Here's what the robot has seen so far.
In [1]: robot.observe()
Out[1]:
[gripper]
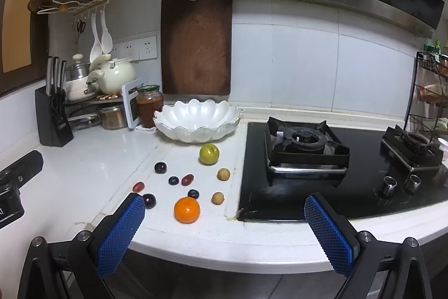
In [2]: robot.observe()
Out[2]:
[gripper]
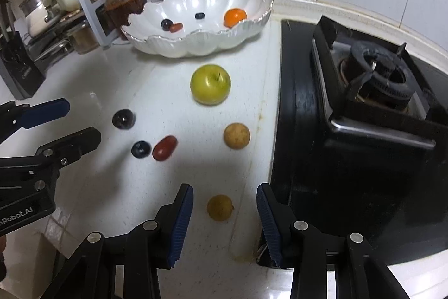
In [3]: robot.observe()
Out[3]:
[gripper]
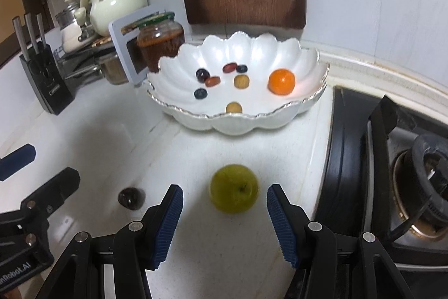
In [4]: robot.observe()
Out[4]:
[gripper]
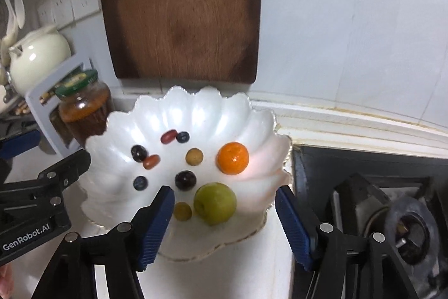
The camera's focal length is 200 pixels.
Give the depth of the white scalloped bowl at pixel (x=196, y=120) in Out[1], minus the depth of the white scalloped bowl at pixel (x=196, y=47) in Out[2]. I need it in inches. 17.9 in.
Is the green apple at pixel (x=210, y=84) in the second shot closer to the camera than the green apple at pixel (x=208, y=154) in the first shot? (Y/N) Y.
